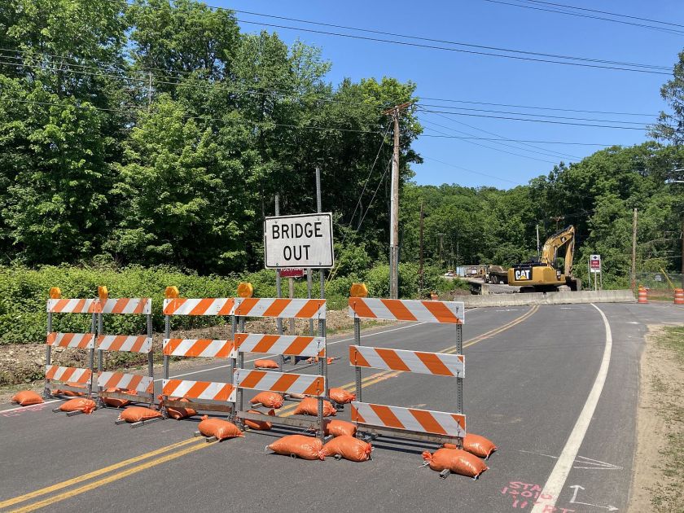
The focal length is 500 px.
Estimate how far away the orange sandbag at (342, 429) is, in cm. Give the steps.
Endpoints: (324, 429), (356, 429)
Actual span ≈ 37.8 cm
Apparent span = 356 - 324 = 32 px
Depth = focal length * actual span / apparent span = 500 * 37.8 / 32 = 590.6 cm
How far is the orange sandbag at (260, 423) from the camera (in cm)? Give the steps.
Endpoints: (243, 423), (271, 423)
Actual span ≈ 35.9 cm
Apparent span = 271 - 243 = 28 px
Depth = focal length * actual span / apparent span = 500 * 35.9 / 28 = 641.1 cm
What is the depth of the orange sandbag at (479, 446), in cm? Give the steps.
Endpoints: (463, 437), (493, 452)
Actual span ≈ 35.1 cm
Apparent span = sqrt((493 - 463)^2 + (452 - 437)^2) = 34 px
Depth = focal length * actual span / apparent span = 500 * 35.1 / 34 = 516.2 cm
